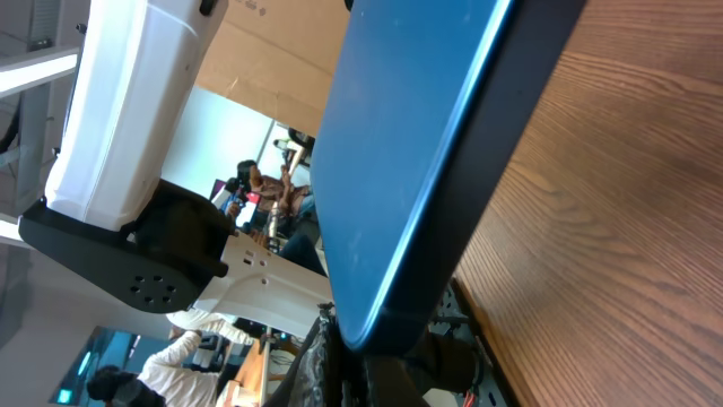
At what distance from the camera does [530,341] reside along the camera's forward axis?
41.7 centimetres

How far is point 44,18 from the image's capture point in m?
2.785

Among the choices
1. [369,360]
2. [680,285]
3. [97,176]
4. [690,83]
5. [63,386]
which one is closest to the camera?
[369,360]

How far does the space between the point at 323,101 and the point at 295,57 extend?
109 millimetres

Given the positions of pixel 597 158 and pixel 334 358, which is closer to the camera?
pixel 334 358

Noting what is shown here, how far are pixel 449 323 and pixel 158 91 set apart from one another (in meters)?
0.457

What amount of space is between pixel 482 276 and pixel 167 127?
44.7 cm

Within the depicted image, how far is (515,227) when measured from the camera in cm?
50.1

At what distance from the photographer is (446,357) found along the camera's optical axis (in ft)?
1.410

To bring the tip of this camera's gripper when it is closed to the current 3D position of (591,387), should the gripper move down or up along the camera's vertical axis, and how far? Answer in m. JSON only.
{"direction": "down", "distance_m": 0.140}

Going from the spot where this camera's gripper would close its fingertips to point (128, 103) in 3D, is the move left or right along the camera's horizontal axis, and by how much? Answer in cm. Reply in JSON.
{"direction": "left", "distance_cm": 13.5}

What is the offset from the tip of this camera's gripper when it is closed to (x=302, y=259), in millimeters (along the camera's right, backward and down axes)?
(-330, -2065, 304)

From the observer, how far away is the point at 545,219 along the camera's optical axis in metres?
0.461

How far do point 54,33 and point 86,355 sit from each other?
300.6 cm

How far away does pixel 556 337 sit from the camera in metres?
0.390

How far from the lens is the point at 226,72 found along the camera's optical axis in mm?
773

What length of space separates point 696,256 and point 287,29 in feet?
2.453

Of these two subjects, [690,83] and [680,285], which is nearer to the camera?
[680,285]

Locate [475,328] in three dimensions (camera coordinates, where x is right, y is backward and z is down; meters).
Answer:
(0.159, -0.497, 0.172)

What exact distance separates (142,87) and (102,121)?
0.036 meters

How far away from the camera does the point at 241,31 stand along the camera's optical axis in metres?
0.749

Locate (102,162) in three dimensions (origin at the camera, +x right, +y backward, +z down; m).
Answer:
(-0.164, -0.233, -0.025)

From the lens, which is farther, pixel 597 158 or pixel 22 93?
pixel 22 93

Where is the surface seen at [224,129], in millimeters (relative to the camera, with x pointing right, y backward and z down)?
(-1277, -3482, -689)

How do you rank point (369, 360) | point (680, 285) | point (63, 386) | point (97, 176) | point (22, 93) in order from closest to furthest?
point (369, 360), point (97, 176), point (680, 285), point (22, 93), point (63, 386)

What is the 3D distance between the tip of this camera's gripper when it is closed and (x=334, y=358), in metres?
0.024

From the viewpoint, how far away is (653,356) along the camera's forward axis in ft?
1.004
